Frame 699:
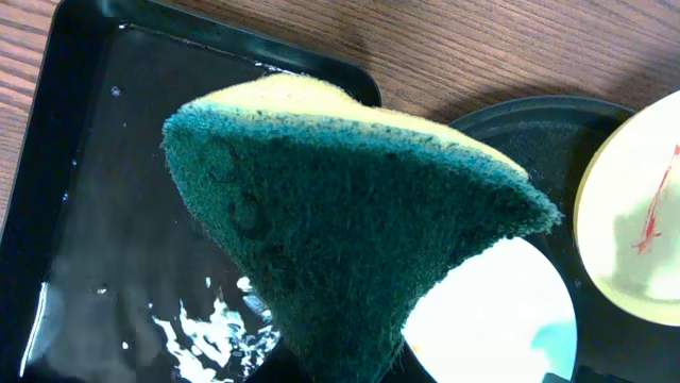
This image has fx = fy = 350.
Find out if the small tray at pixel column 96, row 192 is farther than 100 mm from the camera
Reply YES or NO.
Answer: YES
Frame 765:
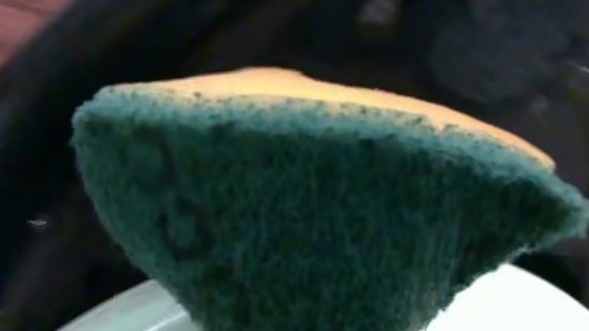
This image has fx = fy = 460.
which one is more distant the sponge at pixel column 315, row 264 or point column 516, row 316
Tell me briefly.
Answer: Looks like point column 516, row 316.
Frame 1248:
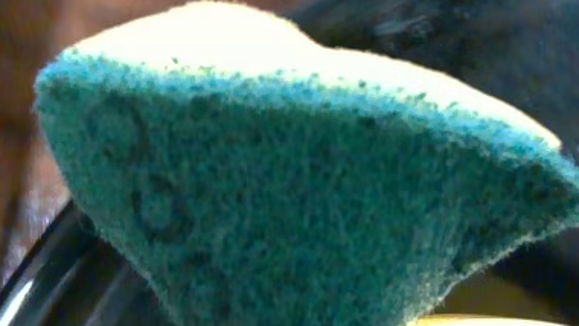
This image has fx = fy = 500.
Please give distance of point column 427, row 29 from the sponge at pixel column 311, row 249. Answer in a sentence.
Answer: It comes to 71 mm.
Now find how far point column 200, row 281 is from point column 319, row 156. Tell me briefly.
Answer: 21 mm
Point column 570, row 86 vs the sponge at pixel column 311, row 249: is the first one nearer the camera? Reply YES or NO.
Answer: NO
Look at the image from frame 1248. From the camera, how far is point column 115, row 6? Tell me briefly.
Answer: Roughly 105 mm.
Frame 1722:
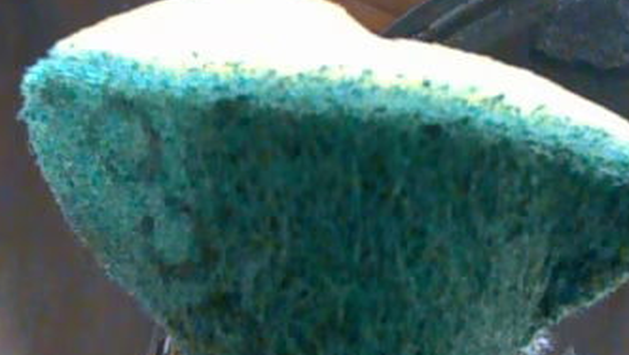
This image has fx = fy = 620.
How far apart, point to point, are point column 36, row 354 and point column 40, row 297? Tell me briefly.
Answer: Approximately 19 mm.
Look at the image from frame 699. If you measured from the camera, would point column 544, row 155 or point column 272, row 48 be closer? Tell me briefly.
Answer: Point column 272, row 48.
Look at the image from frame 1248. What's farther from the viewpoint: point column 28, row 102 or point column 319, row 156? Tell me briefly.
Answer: Probably point column 28, row 102.
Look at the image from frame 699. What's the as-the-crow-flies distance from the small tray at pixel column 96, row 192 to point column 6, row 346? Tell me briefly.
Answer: Best guess: 105 mm.
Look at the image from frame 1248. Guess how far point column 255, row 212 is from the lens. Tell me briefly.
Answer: About 56 mm.
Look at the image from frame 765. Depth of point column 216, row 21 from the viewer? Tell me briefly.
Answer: Maybe 101 mm.
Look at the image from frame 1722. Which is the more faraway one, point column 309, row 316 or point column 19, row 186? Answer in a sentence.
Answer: It's point column 19, row 186.
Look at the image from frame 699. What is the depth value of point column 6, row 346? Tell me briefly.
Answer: Roughly 211 mm.
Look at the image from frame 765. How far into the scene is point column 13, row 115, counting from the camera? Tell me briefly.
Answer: Maybe 94 mm.
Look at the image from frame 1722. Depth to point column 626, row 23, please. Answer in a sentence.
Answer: Its depth is about 195 mm.
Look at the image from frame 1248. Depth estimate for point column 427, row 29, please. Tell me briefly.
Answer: Estimated at 109 mm.
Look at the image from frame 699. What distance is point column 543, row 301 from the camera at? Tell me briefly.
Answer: 265 mm or so.
